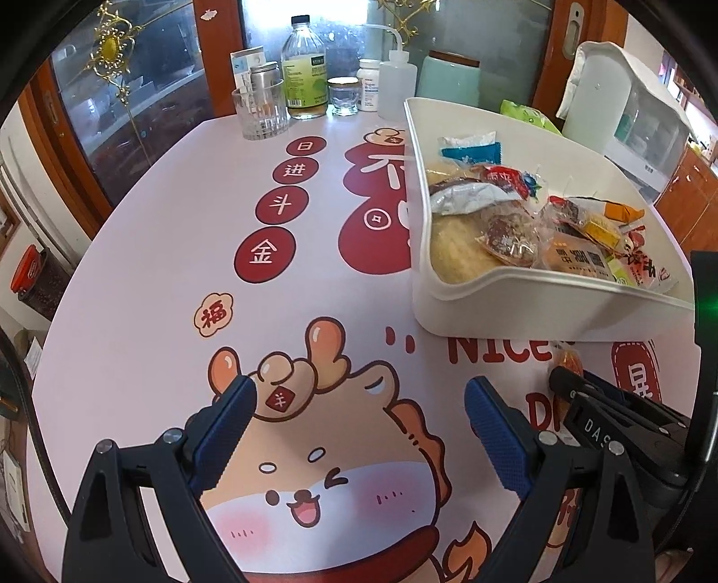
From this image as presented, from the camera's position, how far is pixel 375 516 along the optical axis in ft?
0.411

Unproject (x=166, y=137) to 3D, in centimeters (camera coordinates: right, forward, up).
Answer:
(-107.4, 106.5, 93.7)

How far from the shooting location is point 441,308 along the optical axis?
0.482ft

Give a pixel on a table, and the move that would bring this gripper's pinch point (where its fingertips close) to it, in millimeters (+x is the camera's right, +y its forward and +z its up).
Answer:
[148, 250], offset (-226, 103, 92)

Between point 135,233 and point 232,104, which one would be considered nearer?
point 135,233

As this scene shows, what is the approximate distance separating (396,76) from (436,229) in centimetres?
31.8

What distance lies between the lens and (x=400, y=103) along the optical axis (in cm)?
35.8

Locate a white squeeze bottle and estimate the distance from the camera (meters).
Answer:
(397, 85), 0.329 meters

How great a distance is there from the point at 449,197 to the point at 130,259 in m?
0.323

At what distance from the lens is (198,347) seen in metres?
0.179

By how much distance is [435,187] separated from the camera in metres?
0.197

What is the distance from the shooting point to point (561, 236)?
7.52 inches

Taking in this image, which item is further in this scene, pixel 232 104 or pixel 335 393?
pixel 232 104

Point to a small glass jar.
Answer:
(344,96)

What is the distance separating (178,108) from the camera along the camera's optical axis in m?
1.054

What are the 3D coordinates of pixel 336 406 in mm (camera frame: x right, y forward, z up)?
(-13, 161, -63)

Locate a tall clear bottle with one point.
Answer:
(303, 67)

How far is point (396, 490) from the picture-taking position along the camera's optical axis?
13.4cm

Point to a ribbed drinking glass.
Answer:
[260,112]

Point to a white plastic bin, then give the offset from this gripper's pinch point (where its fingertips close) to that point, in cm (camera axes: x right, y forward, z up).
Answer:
[488, 309], offset (7.2, 0.9, 3.2)

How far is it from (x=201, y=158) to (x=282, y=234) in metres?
0.253

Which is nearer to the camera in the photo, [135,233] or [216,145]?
[135,233]

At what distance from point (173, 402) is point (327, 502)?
125 mm
